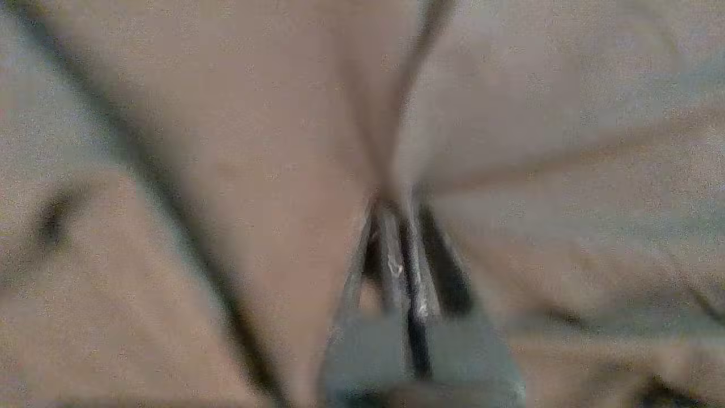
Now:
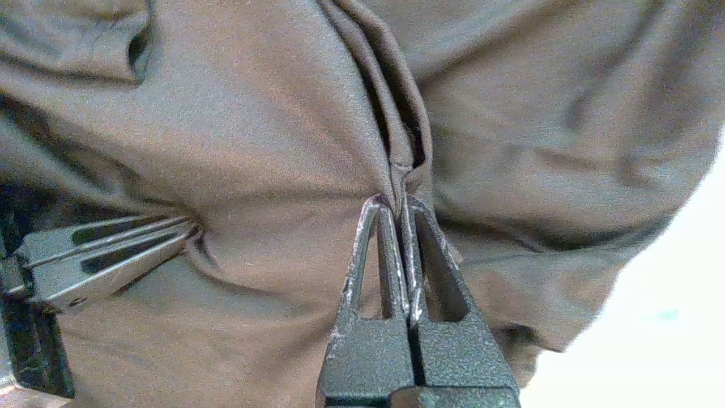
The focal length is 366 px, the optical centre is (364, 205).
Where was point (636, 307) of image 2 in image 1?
out of view
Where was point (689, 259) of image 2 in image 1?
out of view
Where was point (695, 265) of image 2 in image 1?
out of view
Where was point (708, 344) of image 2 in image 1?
out of view
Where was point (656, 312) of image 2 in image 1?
out of view
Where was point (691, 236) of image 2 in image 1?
out of view
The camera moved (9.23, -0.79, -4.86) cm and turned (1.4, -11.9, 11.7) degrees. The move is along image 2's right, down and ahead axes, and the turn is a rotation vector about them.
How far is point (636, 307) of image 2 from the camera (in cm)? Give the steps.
Match in image 1: out of view, so can't triangulate
Depth by eye: about 15.8 cm
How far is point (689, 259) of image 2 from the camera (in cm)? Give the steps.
Match in image 1: out of view, so can't triangulate
Depth by eye: about 15.0 cm
